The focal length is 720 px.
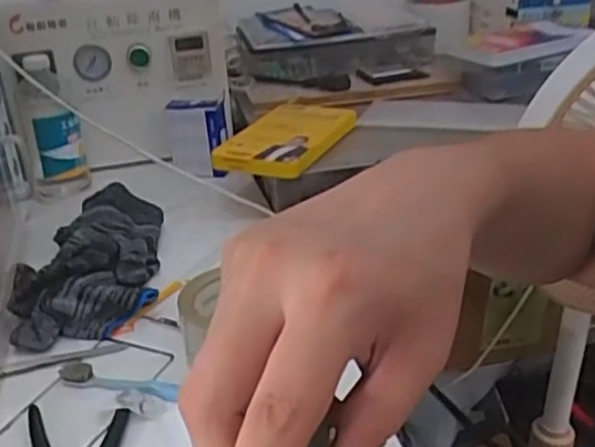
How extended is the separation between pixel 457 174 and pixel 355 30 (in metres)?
0.769

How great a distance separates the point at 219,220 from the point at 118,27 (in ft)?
0.916

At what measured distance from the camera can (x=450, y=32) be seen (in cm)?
100.8

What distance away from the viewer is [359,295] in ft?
0.699

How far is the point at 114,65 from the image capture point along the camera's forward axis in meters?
0.890

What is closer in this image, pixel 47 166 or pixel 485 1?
pixel 47 166

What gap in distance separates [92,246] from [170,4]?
37.2 cm

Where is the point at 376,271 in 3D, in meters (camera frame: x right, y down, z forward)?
(0.024, 0.015, 0.219)

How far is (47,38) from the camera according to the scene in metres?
0.898

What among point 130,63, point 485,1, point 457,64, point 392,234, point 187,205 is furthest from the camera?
point 485,1

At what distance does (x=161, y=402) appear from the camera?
1.686 feet

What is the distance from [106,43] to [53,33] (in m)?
0.070

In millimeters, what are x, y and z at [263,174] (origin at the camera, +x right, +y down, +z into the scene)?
(-37, -52, 764)

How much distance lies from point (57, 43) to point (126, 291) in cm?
44.3

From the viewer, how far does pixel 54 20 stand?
87.3 cm

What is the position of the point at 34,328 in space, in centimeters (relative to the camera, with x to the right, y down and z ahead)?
(-21.5, 8.6, 57.7)

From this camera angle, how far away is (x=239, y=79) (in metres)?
1.026

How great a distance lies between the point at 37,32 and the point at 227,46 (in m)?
0.297

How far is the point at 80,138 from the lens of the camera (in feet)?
2.792

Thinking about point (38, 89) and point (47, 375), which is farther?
point (38, 89)

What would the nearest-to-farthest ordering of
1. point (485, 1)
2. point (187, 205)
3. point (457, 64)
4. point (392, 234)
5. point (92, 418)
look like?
point (392, 234)
point (92, 418)
point (187, 205)
point (457, 64)
point (485, 1)

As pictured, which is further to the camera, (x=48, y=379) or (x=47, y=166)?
(x=47, y=166)

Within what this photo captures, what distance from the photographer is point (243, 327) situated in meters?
0.217
